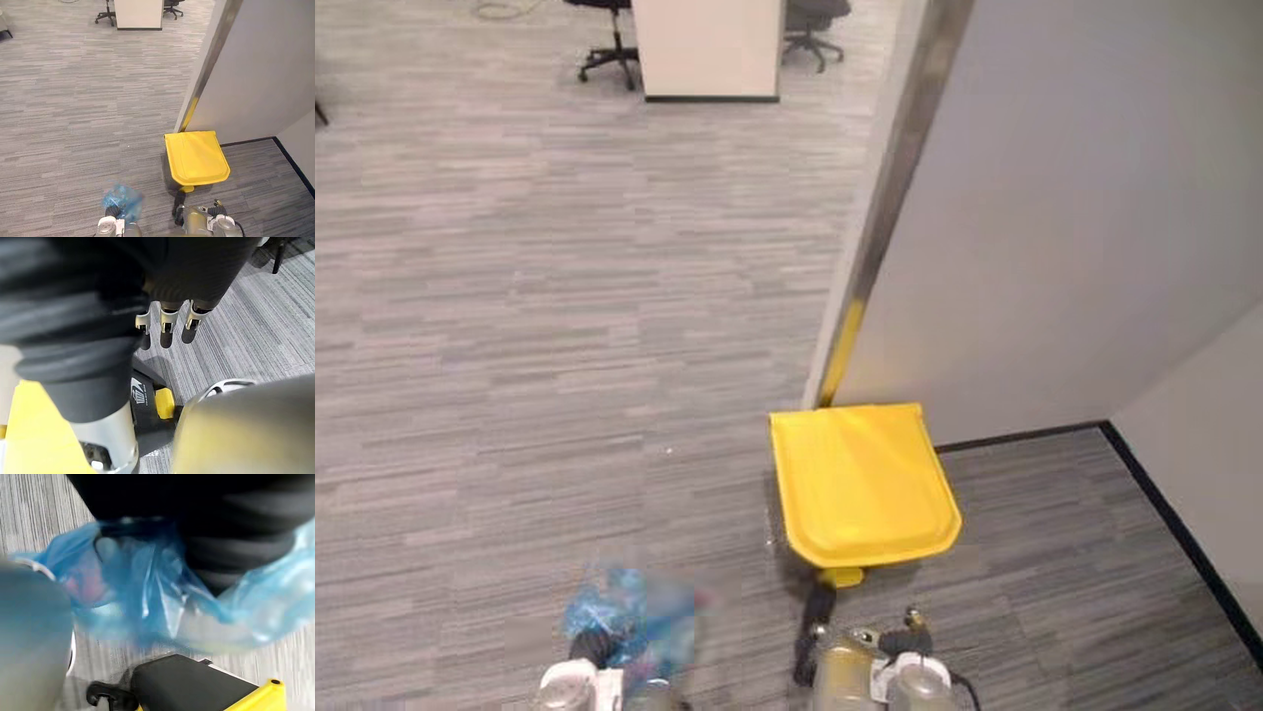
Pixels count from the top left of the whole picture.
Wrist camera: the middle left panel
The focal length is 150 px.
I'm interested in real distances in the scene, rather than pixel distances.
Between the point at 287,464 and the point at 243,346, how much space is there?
0.556m

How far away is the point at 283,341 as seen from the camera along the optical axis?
528mm

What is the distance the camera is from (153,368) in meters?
0.709

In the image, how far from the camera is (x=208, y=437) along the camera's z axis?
109mm

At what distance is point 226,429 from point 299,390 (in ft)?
0.161

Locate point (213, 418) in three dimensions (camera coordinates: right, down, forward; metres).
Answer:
(0.044, 0.042, 0.110)

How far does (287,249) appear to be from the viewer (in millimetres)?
627

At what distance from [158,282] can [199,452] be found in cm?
12.0

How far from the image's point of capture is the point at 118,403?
0.069 meters

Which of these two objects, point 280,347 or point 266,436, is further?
point 280,347

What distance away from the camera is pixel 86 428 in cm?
6.7

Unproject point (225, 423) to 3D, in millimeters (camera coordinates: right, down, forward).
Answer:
(49, 42, 101)

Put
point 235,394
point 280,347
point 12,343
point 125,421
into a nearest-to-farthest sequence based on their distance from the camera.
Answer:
1. point 12,343
2. point 125,421
3. point 235,394
4. point 280,347

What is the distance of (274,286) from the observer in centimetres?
60.3

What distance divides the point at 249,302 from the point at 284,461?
0.686 m

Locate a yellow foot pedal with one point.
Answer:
(164, 402)

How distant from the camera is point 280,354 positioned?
1.703ft

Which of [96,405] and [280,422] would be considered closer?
[96,405]
